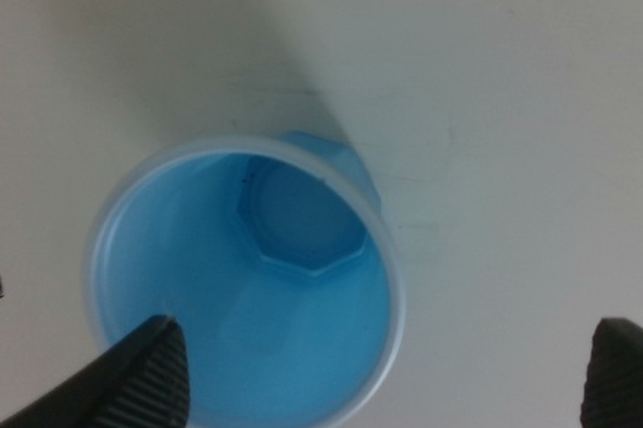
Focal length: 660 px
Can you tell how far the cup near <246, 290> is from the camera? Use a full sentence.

The cup near <246, 290> has a depth from the camera of 203 mm.

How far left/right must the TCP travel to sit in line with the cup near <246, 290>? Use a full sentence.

Laterally, the cup near <246, 290> lies away from the gripper tips by 38 mm to the left.

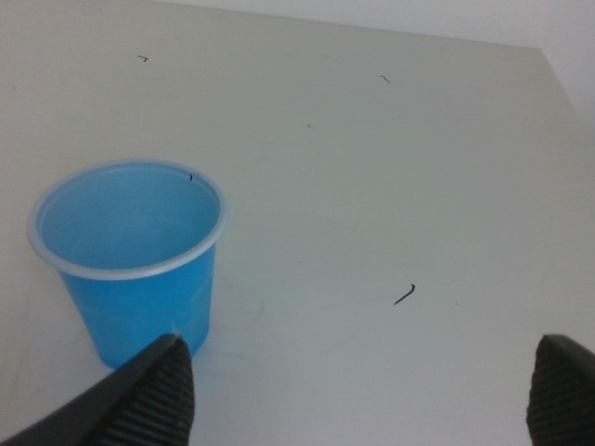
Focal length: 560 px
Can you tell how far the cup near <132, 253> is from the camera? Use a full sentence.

The cup near <132, 253> has a depth from the camera of 252 mm.

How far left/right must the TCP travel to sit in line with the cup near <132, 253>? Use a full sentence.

Laterally, the cup near <132, 253> lies away from the gripper tips by 97 mm to the left.

